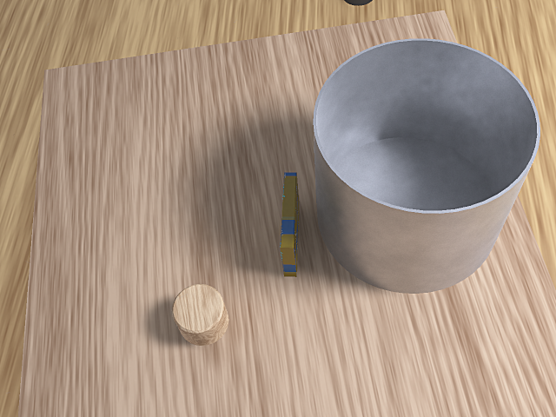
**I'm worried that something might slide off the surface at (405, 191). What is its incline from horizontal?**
Approximately 0°.

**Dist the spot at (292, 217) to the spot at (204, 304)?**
Approximately 3.7 in.

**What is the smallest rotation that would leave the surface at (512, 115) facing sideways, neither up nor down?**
Approximately 0°.

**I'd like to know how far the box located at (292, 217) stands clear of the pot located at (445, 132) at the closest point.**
Approximately 0.6 in.

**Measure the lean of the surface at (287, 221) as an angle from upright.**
Approximately 90°.

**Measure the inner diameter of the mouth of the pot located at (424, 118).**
Approximately 5.9 in.

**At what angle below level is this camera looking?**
Approximately 58°.

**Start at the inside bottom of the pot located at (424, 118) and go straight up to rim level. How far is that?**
Approximately 4.7 in.

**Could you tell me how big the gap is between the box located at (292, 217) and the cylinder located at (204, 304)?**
Approximately 2.1 in.

